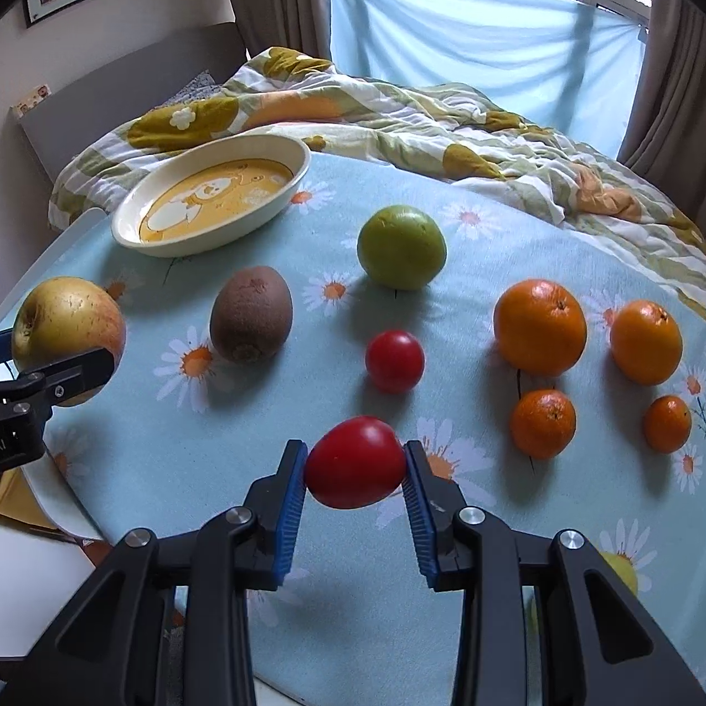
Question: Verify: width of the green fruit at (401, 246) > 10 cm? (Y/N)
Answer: N

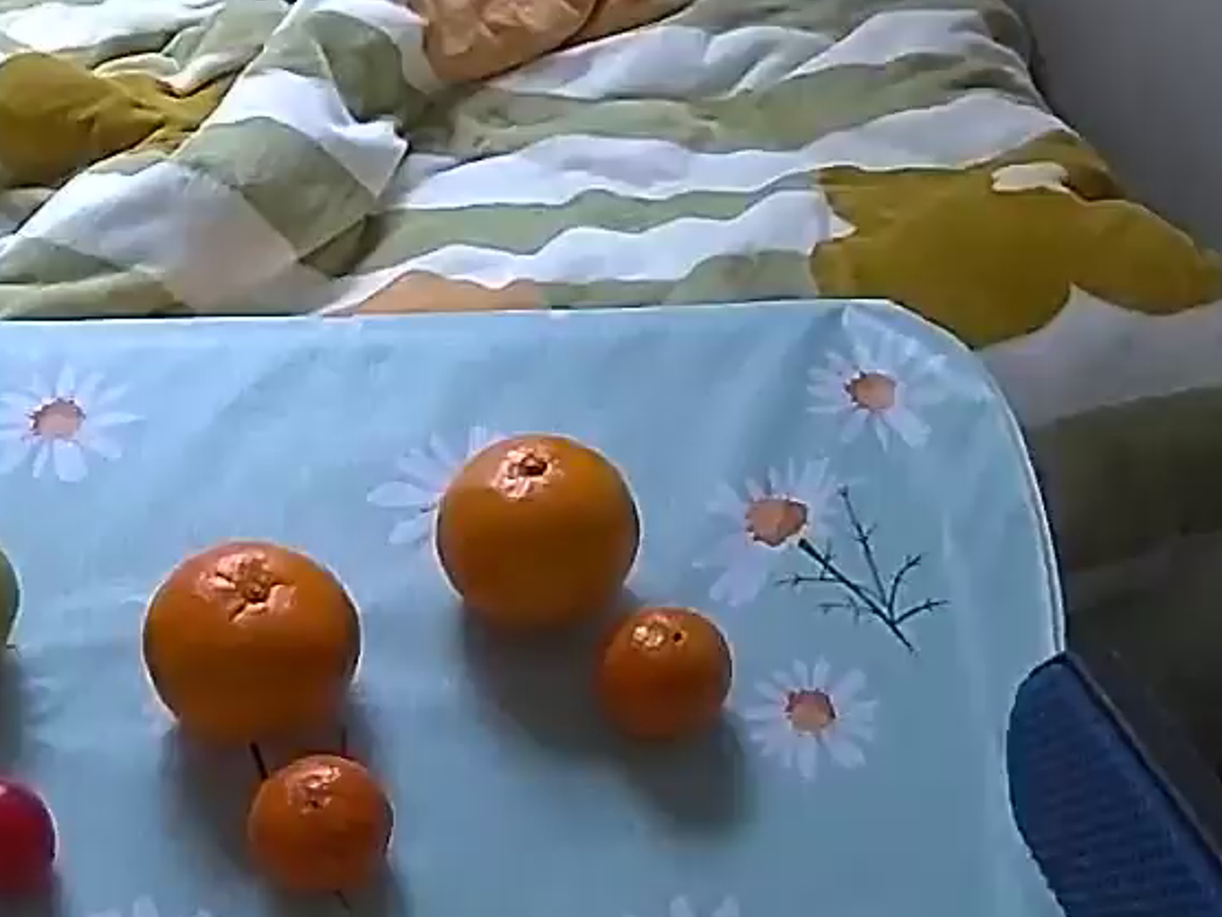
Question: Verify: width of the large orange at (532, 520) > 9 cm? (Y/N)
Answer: N

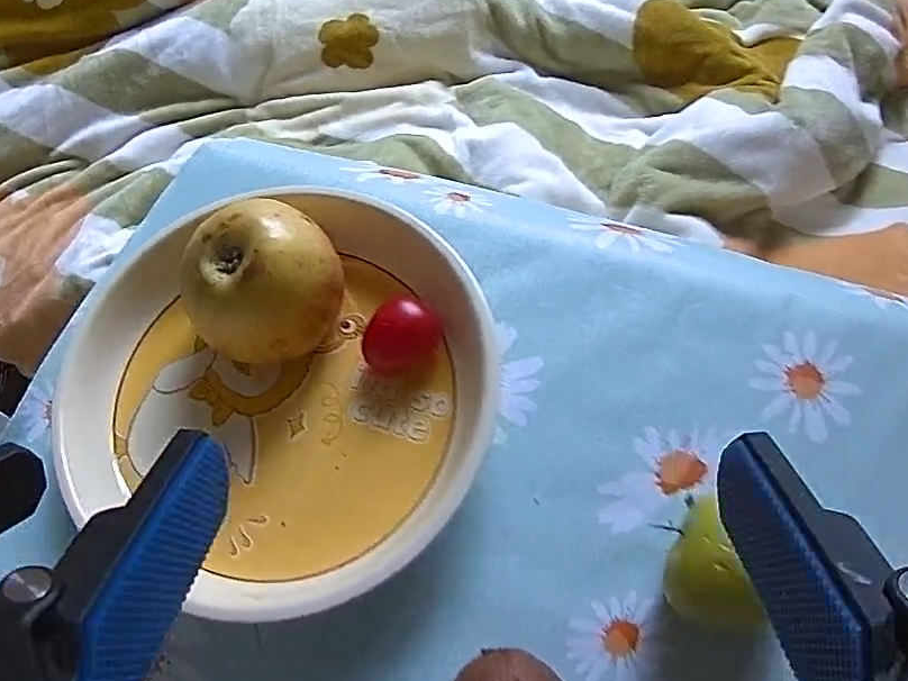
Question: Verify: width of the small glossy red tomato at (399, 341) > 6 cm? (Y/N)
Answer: N

